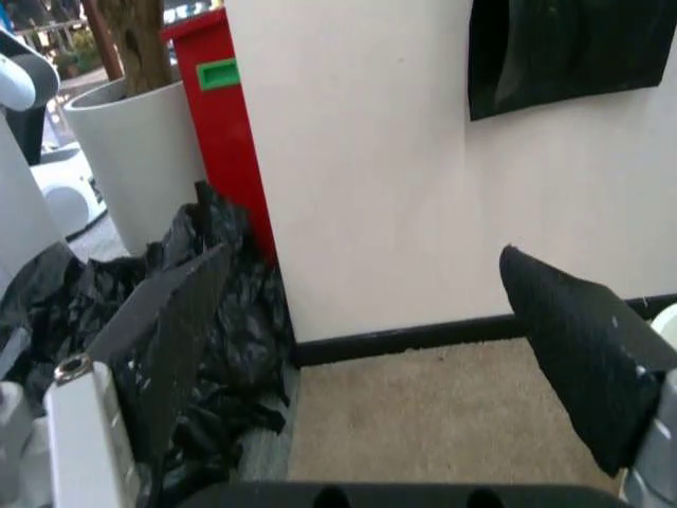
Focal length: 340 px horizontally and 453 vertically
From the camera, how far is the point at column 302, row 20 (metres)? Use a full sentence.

The estimated depth of the point at column 302, row 20 from the camera is 0.548 m.

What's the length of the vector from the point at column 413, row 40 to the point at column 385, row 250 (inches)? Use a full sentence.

distance from the point at column 413, row 40 to the point at column 385, row 250 is roughly 11.8 in

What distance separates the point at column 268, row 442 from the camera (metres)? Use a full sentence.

Along the camera's viewing axis, the point at column 268, row 442 is 0.729 m out.

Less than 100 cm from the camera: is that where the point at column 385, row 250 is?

yep

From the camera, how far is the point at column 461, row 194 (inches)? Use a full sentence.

Looking through the camera, the point at column 461, row 194 is about 26.0 in away.

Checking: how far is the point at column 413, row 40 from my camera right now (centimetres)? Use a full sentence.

Relative to the camera, the point at column 413, row 40 sits at a depth of 55.6 cm.

